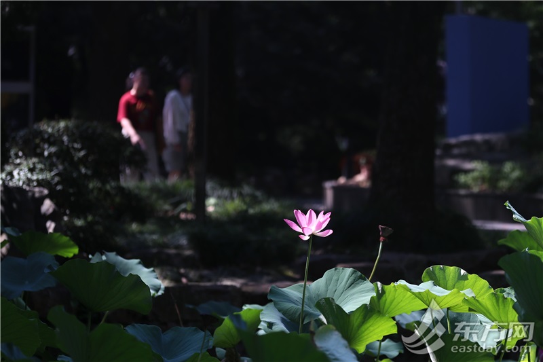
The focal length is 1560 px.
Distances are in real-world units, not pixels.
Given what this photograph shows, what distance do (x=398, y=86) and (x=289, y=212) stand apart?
2220mm

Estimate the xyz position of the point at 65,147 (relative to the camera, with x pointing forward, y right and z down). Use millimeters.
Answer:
(11742, -1555, -256)

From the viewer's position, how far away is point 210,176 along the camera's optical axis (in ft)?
63.1

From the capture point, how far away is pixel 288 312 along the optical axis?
3873 millimetres

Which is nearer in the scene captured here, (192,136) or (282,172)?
(192,136)

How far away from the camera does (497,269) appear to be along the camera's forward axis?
35.1 feet

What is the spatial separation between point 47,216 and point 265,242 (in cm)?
266

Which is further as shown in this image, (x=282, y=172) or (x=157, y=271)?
(x=282, y=172)

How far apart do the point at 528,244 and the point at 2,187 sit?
15.8ft

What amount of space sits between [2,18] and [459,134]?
2074 centimetres

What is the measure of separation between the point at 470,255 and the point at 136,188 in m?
5.81

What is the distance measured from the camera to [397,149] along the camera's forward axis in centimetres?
1330

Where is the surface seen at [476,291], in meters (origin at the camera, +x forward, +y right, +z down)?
(3.79, 0.50, 0.27)

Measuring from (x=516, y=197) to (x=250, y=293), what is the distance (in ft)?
42.4

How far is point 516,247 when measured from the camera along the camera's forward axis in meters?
4.54

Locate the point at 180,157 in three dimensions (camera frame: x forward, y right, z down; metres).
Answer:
(21.31, -1.24, -0.33)

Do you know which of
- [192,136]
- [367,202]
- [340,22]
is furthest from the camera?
[340,22]

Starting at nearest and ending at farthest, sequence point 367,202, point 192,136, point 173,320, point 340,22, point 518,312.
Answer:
point 518,312
point 173,320
point 367,202
point 192,136
point 340,22

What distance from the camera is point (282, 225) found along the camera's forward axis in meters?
14.0

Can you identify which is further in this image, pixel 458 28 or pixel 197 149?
pixel 458 28

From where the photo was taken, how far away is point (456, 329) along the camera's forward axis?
406 centimetres

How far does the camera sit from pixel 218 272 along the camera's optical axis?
433 inches

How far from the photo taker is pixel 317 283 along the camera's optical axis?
400cm
